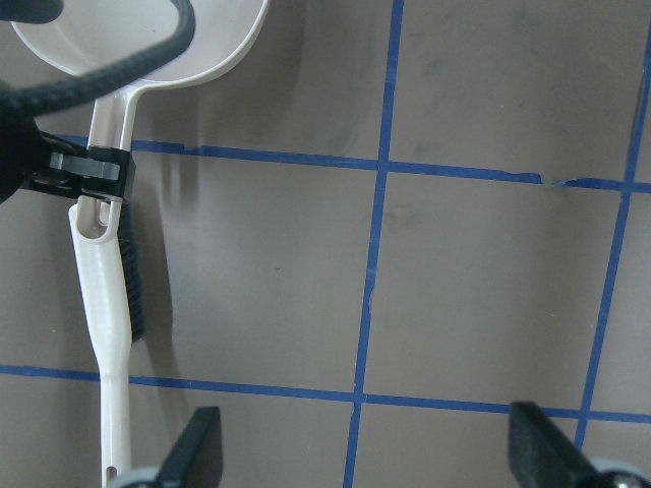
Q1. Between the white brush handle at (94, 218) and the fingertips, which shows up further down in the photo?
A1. the fingertips

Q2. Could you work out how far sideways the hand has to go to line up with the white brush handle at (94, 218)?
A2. 21.3 centimeters to the left

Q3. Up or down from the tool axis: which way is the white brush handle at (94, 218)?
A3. up

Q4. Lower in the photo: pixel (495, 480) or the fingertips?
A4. pixel (495, 480)

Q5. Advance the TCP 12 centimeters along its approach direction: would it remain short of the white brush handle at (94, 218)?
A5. yes

